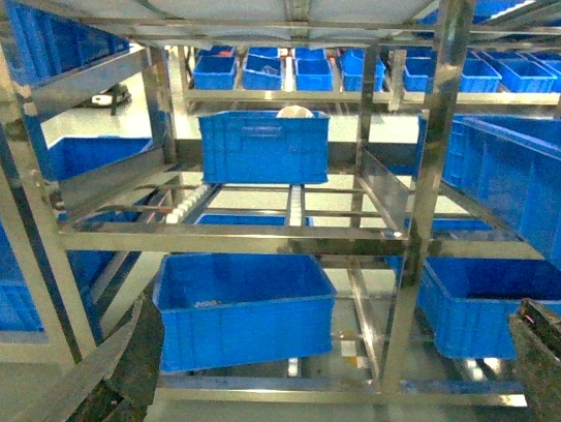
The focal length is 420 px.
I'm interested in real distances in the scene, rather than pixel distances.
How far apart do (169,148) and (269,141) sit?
549mm

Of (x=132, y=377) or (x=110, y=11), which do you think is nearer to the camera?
(x=132, y=377)

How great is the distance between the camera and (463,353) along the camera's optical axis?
1013 millimetres

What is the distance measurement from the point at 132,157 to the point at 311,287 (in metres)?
0.622

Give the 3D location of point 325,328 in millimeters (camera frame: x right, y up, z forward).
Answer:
(112, -289, 1014)

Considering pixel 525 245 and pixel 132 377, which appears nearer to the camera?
pixel 132 377

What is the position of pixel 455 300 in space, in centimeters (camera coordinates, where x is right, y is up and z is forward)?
(41.6, -21.4, 96.7)

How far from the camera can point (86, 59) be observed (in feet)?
3.383

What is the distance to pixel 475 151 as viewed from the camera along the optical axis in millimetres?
911

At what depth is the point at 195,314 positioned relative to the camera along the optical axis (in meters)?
0.933

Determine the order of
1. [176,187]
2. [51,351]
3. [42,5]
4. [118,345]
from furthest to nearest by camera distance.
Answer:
[176,187] > [51,351] > [42,5] > [118,345]

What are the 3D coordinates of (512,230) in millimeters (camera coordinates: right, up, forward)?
(427, -35, 743)

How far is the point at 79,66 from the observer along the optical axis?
999 millimetres

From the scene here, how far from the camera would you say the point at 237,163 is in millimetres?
1051

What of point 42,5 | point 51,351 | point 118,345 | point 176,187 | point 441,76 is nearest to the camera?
point 118,345

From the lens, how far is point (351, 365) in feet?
4.385

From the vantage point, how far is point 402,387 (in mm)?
931

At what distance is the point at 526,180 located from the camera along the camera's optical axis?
2.237 ft

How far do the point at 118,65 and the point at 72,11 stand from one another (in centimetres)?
34.3

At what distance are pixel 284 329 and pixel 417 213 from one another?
0.465 meters

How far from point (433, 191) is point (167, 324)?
2.052 ft

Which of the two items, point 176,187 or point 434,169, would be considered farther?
point 176,187

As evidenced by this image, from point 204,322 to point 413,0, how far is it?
2.458 feet
